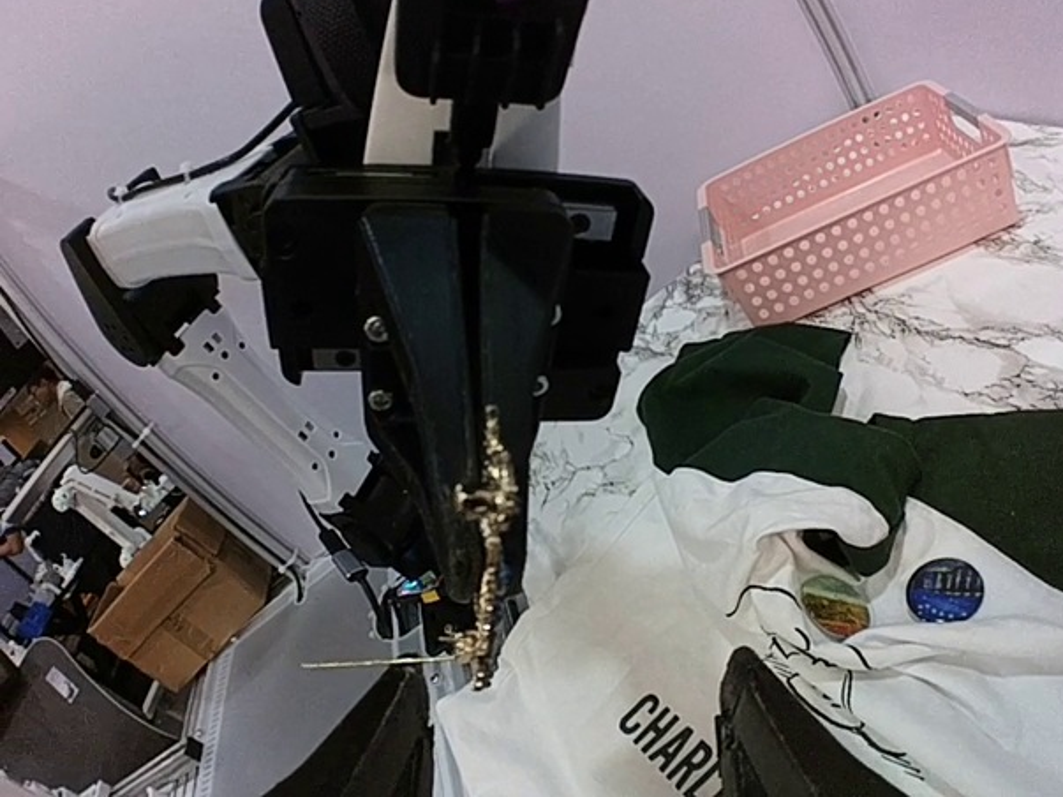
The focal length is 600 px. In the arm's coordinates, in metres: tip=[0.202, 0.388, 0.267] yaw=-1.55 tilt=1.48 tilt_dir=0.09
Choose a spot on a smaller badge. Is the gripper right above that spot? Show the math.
Smaller badge: pixel (836, 607)
Spot straight below the gripper: (573, 681)
Error right in the image ≈ 0.026 m
Error up in the image ≈ 0.120 m
Image right, in the arm's axes = (cos(yaw), sin(yaw)) = (cos(-1.55), sin(-1.55)) = (0.021, -1.000)
Image up, in the arm's axes = (-sin(yaw), cos(yaw)) = (1.000, 0.021)
Move = error right × image right + error up × image up = 0.026 × (0.021, -1.000) + 0.120 × (1.000, 0.021) = (0.121, -0.023) m
New position = tip + move = (0.202, 0.388) + (0.121, -0.023) = (0.323, 0.365) m
Distance to move = √(0.121² + (-0.023)²) = 0.123 m
Lined up (within 0.02 m)? 0.123 ≥ 0.02, so no
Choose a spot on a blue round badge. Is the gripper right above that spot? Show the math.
Blue round badge: pixel (945, 586)
Spot straight below the gripper: (573, 681)
Error right in the image ≈ 0.083 m
Error up in the image ≈ 0.110 m
Image right, in the arm's axes = (cos(yaw), sin(yaw)) = (cos(-1.55), sin(-1.55)) = (0.021, -1.000)
Image up, in the arm's axes = (-sin(yaw), cos(yaw)) = (1.000, 0.021)
Move = error right × image right + error up × image up = 0.083 × (0.021, -1.000) + 0.110 × (1.000, 0.021) = (0.112, -0.081) m
New position = tip + move = (0.202, 0.388) + (0.112, -0.081) = (0.314, 0.307) m
Distance to move = √(0.112² + (-0.081)²) = 0.138 m
Lined up (within 0.02 m)? 0.138 ≥ 0.02, so no
